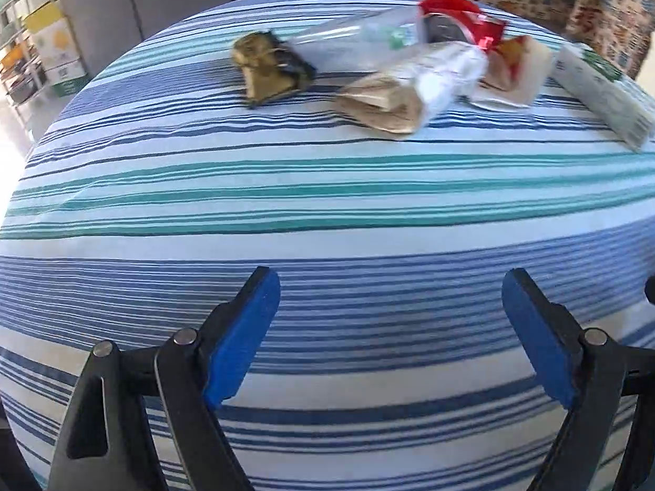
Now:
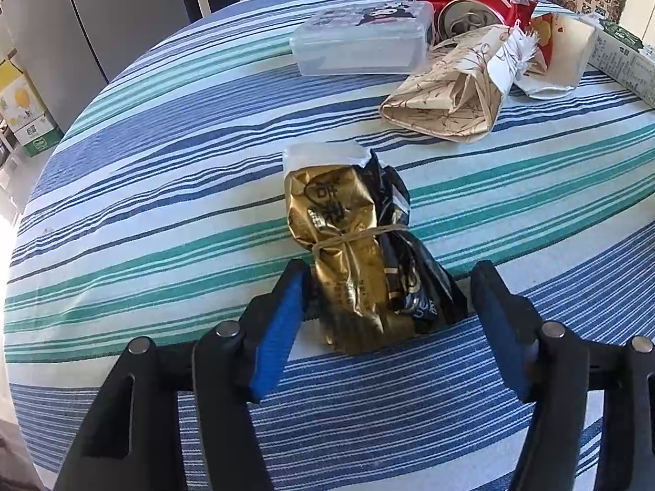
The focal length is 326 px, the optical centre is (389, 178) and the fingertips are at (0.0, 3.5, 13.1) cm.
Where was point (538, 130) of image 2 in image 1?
[477, 134]
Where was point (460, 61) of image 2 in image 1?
[401, 70]
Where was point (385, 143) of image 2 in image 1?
[331, 120]
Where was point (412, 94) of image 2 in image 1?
[361, 89]
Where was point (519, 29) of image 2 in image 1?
[478, 49]
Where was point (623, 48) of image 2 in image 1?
[598, 78]
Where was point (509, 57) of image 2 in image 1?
[449, 73]
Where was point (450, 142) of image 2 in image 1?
[385, 133]
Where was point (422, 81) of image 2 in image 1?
[372, 80]
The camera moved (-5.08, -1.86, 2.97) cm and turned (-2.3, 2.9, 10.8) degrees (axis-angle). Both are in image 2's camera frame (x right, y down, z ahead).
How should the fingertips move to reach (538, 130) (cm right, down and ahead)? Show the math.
In image 1: (477, 134)
Lens distortion: too large to triangulate
Depth by eye ≈ 18.7 cm
Right of the camera ≈ 9.3 cm
Down from the camera ≈ -3.0 cm
Offset = (right, down, depth) - fingertips = (9.3, -3.0, 18.7) - (0.0, 3.5, 13.1) = (9.3, -6.5, 5.6) cm
Between the fingers? no
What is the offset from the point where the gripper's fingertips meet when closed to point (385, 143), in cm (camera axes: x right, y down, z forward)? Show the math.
In image 1: (331, 120)
Lens distortion: small
With the camera's turn undone = (331, 120) rotated by (2.3, -2.9, -10.8) degrees = (302, 119)
Parallax in x = 302 - 385 = -83 px
Pixels from centre = 302 - 389 = -87 px
Depth = (focal length · move right - pixels from centre · move ahead) / parallax = (326 · (-5.08) - (-87) · 2.97) / (-83) = (-1656.08 - (-258.39)) / (-83) = -1397.69 / (-83) = 16.8 cm
Right of the camera = (x - centre x) · depth / focal length = (385 - 389) · 16.8 / 326 = -0.2 cm
Down from the camera = (y - centre y) · depth / focal length = (143 - 178) · 16.8 / 326 = -1.8 cm
Offset = (right, down, depth) - fingertips = (-0.2, -1.8, 16.8) - (0.0, 3.5, 13.1) = (-0.2, -5.3, 3.7) cm
Between the fingers? no
